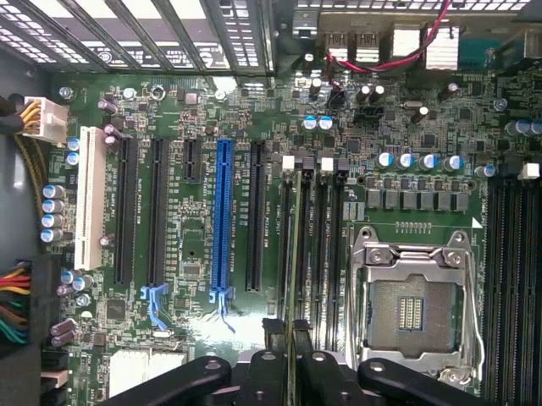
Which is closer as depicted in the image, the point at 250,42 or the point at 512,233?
the point at 250,42

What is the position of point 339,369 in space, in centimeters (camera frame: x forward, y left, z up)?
(9.4, -2.0, -4.6)

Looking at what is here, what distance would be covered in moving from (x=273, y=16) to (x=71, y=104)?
0.466 feet

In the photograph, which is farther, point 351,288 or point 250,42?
point 351,288

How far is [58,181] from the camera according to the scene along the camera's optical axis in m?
0.21

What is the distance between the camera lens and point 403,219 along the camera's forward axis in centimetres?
20.2

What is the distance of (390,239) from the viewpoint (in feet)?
0.66

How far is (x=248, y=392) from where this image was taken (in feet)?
0.27

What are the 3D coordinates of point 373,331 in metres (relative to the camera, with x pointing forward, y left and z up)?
(0.199, -0.062, -0.075)

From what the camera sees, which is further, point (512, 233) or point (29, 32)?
point (512, 233)

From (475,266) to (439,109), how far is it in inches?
3.86

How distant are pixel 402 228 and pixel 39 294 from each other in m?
0.22

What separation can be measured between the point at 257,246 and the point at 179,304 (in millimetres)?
61

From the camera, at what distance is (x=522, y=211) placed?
0.655ft

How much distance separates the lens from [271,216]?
0.20m

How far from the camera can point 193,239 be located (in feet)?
0.68

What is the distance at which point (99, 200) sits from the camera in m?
0.20

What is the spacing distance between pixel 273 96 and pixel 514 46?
13.8cm

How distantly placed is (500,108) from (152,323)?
0.25 m

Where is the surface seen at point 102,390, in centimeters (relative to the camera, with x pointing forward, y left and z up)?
(21.0, 10.7, -11.7)

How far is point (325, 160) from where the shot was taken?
18.7cm
